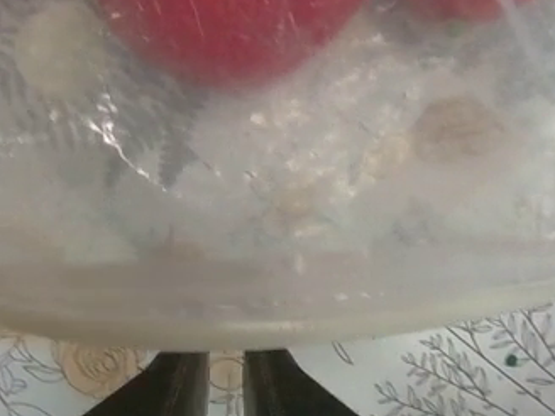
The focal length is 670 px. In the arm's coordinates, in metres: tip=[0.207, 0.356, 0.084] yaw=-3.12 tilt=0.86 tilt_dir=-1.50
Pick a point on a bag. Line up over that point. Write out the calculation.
Bag: at (156, 90)
Spot straight below the gripper: (238, 304)
Error right in the picture ≈ -0.024 m
Error up in the picture ≈ 0.066 m
Picture right, in the arm's axes = (cos(yaw), sin(yaw)) = (cos(-3.12), sin(-3.12)) = (-1.000, -0.022)
Picture up, in the arm's axes = (-sin(yaw), cos(yaw)) = (0.022, -1.000)
Move = error right × picture right + error up × picture up = -0.024 × (-1.000, -0.022) + 0.066 × (0.022, -1.000) = (0.025, -0.065) m
Target = tip + move = (0.207, 0.356) + (0.025, -0.065) = (0.232, 0.291) m
Length of the move = √(0.025² + (-0.065)²) = 0.070 m
Lined up already (within 0.02 m)? 0.070 ≥ 0.02, so no
